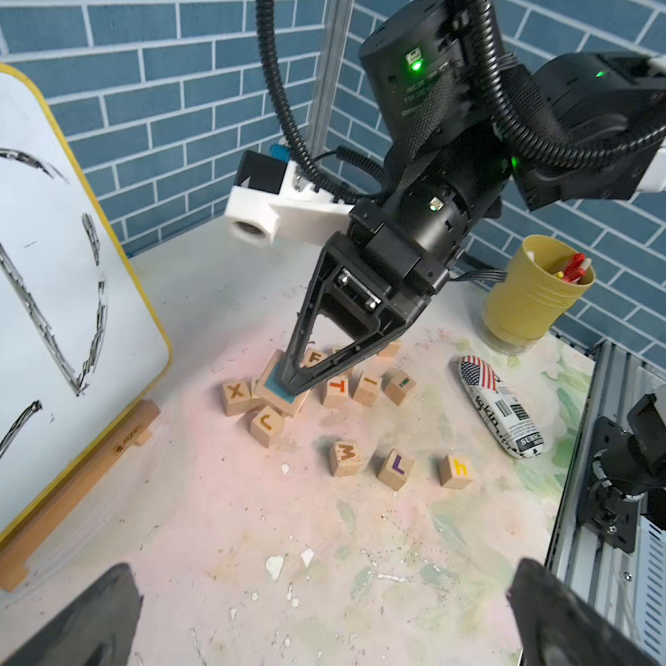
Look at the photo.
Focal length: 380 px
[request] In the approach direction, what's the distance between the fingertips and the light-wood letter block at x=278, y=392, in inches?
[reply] approximately 5.2in
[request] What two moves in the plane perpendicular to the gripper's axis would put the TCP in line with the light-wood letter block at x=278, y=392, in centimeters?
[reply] left: 2.7cm; down: 3.9cm
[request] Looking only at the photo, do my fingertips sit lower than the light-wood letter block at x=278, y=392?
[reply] yes
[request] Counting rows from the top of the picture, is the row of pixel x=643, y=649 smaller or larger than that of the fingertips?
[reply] larger
